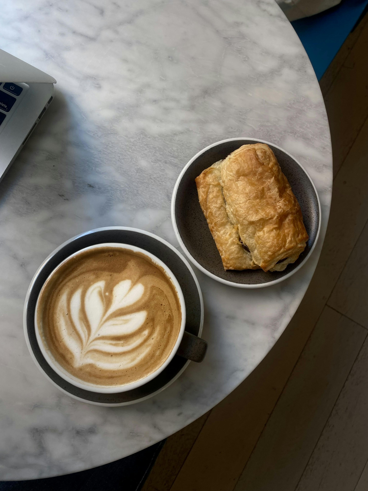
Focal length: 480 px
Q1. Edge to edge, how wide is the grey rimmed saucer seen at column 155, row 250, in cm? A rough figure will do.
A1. 15cm

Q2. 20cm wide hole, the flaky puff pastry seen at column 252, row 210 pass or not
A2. Yes

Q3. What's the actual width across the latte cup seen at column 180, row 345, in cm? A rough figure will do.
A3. 11cm

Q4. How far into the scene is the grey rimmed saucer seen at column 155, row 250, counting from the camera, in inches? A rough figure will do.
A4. 16in

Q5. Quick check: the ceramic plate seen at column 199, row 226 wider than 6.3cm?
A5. Yes

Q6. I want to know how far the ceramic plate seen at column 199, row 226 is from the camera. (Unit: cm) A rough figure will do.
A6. 41cm

